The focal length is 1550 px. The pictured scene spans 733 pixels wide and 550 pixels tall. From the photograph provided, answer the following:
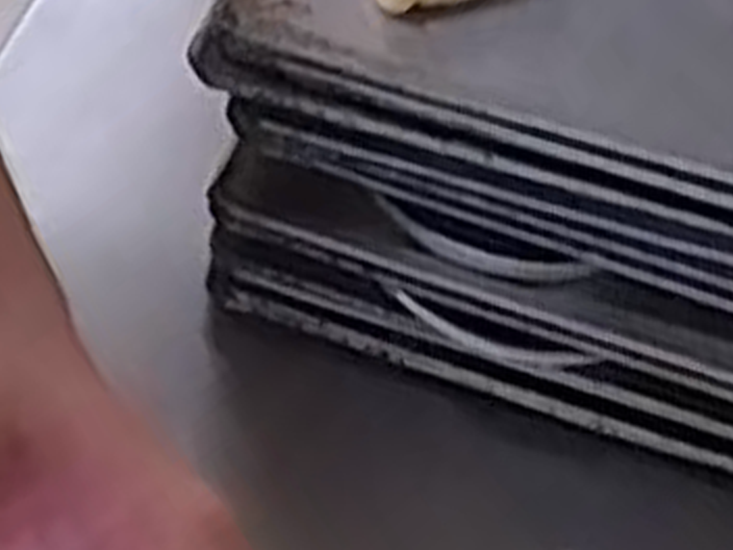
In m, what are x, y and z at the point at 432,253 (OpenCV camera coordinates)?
(0.027, -0.009, 0.632)

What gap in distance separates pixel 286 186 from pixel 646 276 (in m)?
0.153

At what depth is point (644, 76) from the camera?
60.6 cm

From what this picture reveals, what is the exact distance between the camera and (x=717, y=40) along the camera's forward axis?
2.076 ft

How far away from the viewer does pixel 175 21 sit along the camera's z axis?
2.727 feet

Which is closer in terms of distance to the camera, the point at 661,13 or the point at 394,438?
the point at 661,13

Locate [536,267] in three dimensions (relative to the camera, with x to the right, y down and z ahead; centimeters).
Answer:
(6.8, -0.3, 62.7)

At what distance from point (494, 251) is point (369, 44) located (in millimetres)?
99

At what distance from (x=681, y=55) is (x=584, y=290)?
102 mm

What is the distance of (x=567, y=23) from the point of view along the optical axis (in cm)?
62.1

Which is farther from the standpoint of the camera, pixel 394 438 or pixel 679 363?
pixel 394 438

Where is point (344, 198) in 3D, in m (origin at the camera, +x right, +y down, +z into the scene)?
(-0.009, -0.032, 0.643)

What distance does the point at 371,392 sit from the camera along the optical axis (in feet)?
2.359

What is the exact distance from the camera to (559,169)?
583 mm

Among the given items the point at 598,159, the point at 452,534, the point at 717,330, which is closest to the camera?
the point at 598,159

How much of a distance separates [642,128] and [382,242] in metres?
0.117

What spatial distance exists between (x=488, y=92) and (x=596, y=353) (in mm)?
128

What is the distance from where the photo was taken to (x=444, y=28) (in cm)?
59.9

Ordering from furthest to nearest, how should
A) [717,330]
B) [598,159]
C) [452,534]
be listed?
[452,534], [717,330], [598,159]

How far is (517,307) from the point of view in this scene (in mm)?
635

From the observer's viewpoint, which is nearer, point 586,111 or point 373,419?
point 586,111

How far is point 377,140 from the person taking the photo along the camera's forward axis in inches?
23.19

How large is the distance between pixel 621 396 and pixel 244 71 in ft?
0.699
